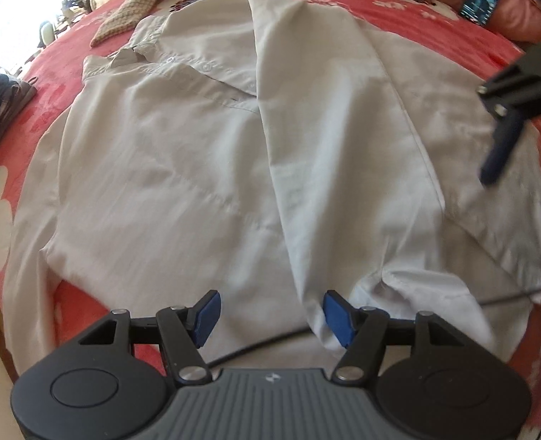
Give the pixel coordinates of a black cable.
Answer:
(255, 348)

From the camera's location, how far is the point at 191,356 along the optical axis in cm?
6.7

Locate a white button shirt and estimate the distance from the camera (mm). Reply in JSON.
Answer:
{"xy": [184, 175], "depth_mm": 202}

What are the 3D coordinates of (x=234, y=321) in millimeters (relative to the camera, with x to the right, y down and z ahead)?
(-23, 64, 160)

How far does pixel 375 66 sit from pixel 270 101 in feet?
0.408

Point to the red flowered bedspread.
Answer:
[56,61]

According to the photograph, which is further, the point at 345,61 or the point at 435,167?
the point at 345,61

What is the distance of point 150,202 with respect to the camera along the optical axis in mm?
193

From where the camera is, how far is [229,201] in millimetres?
192

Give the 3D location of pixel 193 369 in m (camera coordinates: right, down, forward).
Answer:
(-0.020, 0.038, 0.059)

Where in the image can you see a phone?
(479, 5)

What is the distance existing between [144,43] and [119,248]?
309mm

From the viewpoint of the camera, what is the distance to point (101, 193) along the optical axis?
0.649 ft

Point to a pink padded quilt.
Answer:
(522, 21)

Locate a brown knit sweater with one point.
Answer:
(126, 15)

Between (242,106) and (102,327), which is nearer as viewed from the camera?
(102,327)

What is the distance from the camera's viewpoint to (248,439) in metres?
0.036

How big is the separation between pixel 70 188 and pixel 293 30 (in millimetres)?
300

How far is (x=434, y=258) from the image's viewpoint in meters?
0.159

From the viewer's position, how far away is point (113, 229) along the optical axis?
0.184m

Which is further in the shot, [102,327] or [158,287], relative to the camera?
[158,287]

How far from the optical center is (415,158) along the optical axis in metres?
0.190

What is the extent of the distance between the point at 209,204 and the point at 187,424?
164mm
